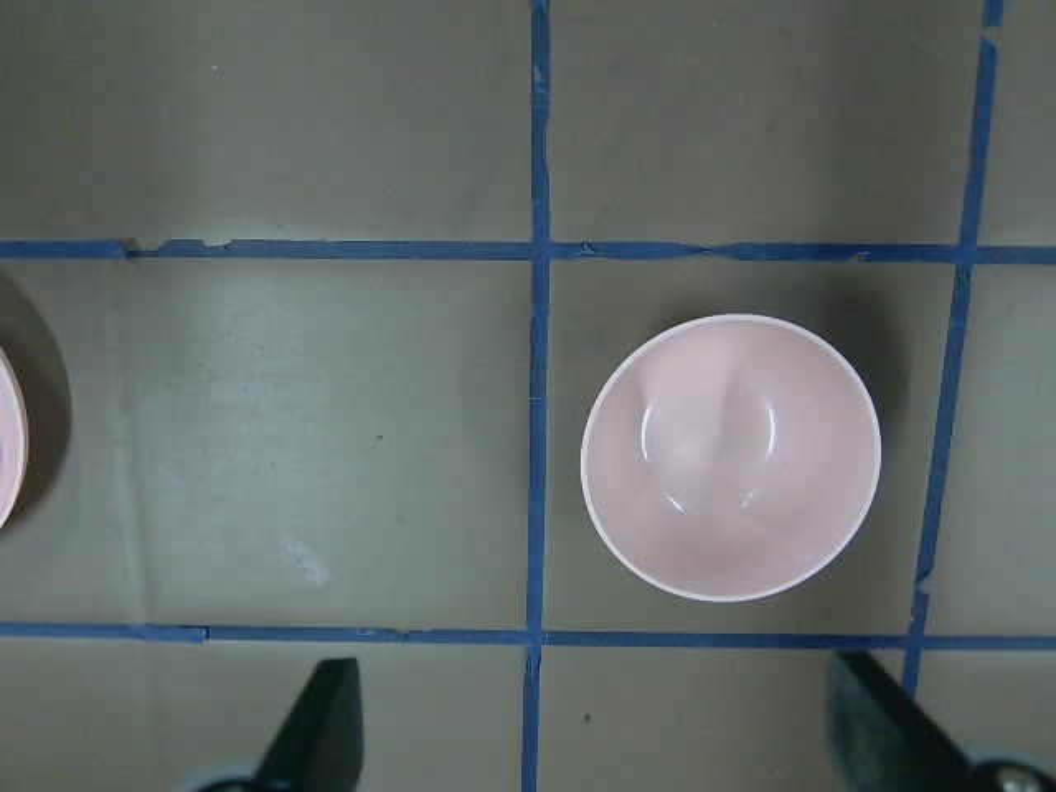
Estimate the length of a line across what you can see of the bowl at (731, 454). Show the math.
Real size ≈ 15.1 cm
Edges: (624, 563), (837, 351)
Size in pixels = √((837 − 624)² + (563 − 351)²) = 301 px
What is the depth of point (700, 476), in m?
0.450
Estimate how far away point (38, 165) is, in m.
0.421
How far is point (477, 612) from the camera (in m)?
0.476
